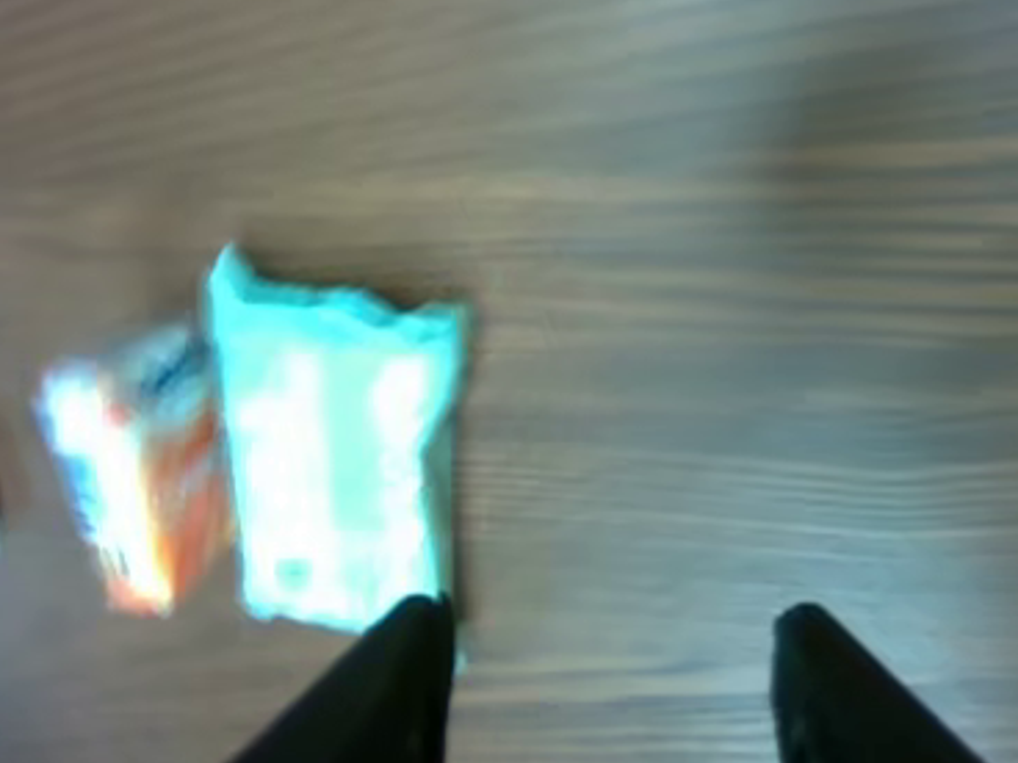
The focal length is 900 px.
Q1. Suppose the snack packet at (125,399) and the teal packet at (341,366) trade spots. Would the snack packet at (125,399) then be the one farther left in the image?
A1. no

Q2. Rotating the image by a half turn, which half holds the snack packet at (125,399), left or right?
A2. right

